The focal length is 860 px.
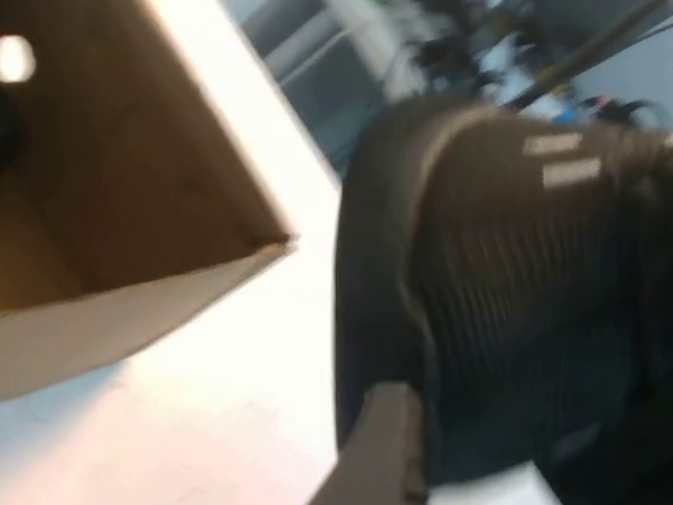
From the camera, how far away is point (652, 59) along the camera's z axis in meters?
2.19

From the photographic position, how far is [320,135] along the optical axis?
1.42 m

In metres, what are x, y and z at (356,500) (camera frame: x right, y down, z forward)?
(0.002, 0.023, 0.079)

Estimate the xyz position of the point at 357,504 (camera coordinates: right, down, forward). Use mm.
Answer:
(2, 23, 78)

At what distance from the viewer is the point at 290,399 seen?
551mm

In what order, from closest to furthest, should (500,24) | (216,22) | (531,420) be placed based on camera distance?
(531,420)
(216,22)
(500,24)

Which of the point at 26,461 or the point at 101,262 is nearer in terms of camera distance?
the point at 26,461

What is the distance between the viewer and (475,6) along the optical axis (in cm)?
151.6

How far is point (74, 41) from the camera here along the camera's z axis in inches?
17.49

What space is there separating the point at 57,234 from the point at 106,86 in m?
0.08

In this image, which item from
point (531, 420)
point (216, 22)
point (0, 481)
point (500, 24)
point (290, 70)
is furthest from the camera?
point (500, 24)

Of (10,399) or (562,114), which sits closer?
(10,399)

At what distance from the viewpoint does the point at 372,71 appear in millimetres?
1342

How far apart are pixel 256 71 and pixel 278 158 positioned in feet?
0.34

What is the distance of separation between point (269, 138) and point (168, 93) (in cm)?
30.1

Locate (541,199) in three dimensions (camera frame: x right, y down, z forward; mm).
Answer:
(48, -12, 200)

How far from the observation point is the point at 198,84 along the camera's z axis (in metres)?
0.42

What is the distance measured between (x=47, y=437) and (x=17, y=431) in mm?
15

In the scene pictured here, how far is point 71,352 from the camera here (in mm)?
354

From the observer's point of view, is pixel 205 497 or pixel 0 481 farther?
pixel 205 497

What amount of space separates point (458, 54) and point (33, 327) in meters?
1.25

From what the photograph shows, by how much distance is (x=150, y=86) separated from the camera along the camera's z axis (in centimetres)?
43.2

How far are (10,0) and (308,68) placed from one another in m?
0.90
